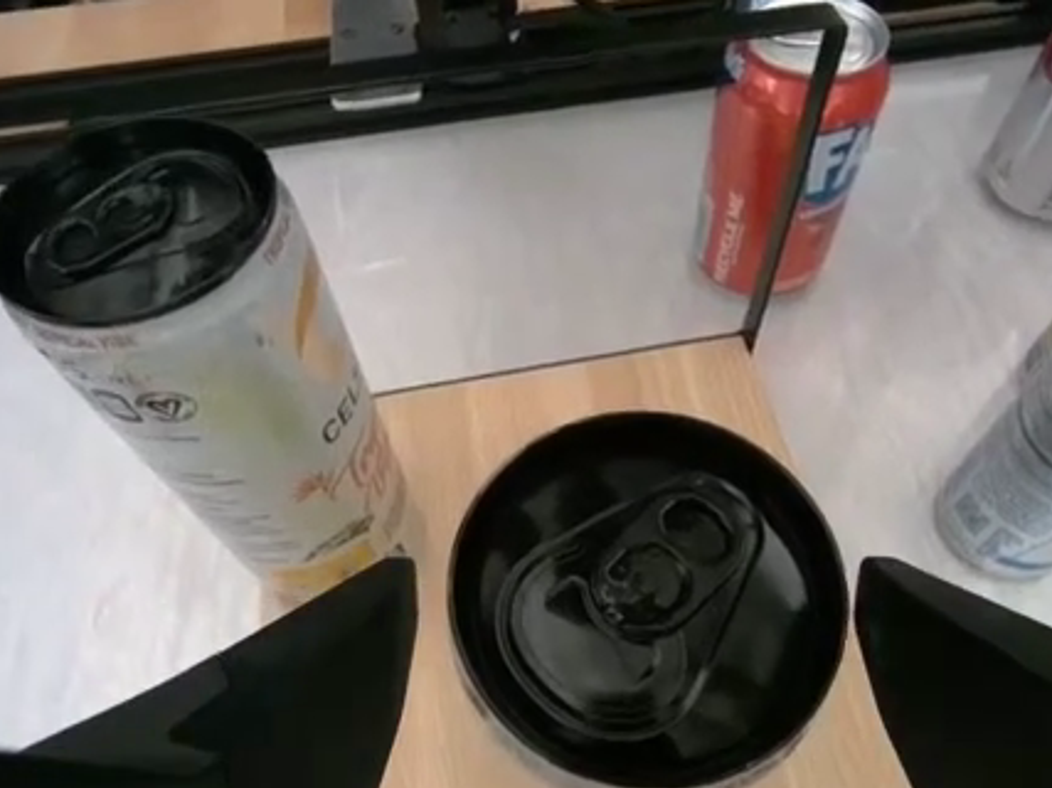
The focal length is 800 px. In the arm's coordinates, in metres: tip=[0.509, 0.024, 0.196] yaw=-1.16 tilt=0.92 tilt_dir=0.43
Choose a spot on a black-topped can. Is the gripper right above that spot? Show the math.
Black-topped can: pixel (641, 614)
Going straight down, the gripper lands at: (630, 591)
Offset right in the picture ≈ 0.002 m
Offset up in the picture ≈ -0.004 m
Picture right, in the arm's axes = (cos(yaw), sin(yaw)) = (cos(-1.16), sin(-1.16)) = (0.399, -0.917)
Picture up, in the arm's axes = (-sin(yaw), cos(yaw)) = (0.917, 0.399)
Move = offset right · picture right + offset up · picture up = 0.002 · (0.399, -0.917) + (-0.004) · (0.917, 0.399) = (-0.003, -0.003) m
New position = tip + move = (0.509, 0.024) + (-0.003, -0.003) = (0.506, 0.021) m
Distance to move = √((-0.003)² + (-0.003)²) = 0.004 m
Lined up (within 0.02 m)? 0.004 < 0.02, so yes
